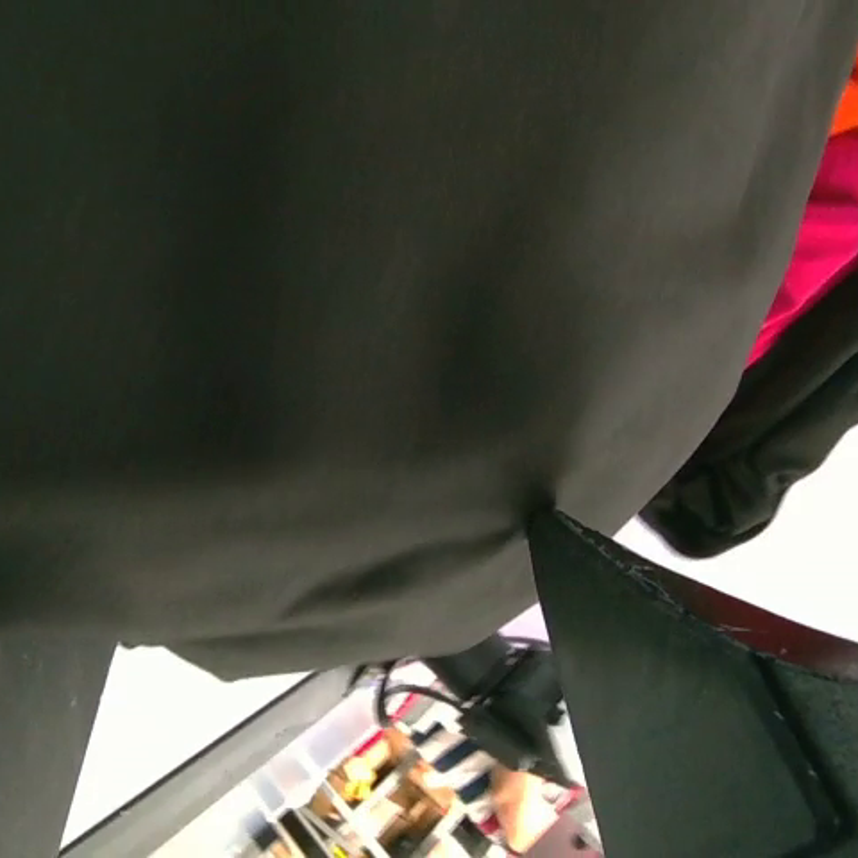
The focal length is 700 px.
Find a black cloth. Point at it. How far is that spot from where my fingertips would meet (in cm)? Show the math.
Where the fingertips would meet: pixel (324, 517), depth ≈ 14.9 cm
Black cloth: pixel (830, 374), depth ≈ 25.9 cm
Ahead = object depth − fingertip depth = 25.9 − 14.9 = 11.0 cm
Right of the fingertips ≈ 18.8 cm
Down from the fingertips ≈ -4.0 cm
Total distance = √(ahead² + right² + down²) = √(11.0² + 18.8² + (-4.0)²) = 22.1 cm
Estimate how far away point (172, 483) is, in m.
0.09
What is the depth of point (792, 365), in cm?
26.8
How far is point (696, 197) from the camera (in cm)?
12.3
